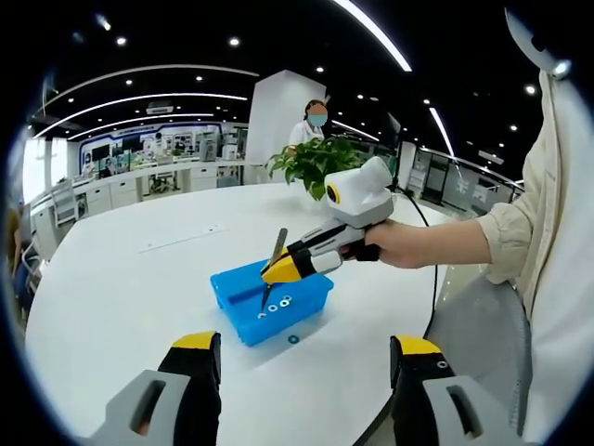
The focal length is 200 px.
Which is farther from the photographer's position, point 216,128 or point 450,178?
point 216,128

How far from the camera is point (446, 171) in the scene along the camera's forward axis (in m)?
4.050

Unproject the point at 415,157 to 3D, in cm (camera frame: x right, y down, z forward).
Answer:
(303.7, -232.3, 458.0)

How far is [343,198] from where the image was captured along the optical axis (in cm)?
21.9

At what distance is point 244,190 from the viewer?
1.042 m

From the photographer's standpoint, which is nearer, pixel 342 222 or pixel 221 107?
pixel 342 222

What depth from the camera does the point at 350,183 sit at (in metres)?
0.211

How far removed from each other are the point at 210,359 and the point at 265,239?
0.474m

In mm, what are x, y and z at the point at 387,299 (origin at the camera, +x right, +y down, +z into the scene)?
(162, 122, 363)

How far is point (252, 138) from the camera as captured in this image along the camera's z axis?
2.963 meters

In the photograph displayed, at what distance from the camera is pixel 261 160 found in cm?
287.2

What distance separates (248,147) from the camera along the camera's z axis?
310.6 cm

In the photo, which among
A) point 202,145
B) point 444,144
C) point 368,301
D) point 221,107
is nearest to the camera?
point 368,301

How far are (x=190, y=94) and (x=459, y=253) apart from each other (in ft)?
17.590

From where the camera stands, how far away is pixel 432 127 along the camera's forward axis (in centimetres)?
338.2

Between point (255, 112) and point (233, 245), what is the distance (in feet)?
10.730

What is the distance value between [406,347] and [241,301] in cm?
28.2

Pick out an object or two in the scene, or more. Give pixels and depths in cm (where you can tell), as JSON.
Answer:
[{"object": "green plant", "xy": [316, 163], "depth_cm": 67.9}, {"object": "standing person", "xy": [311, 125]}]
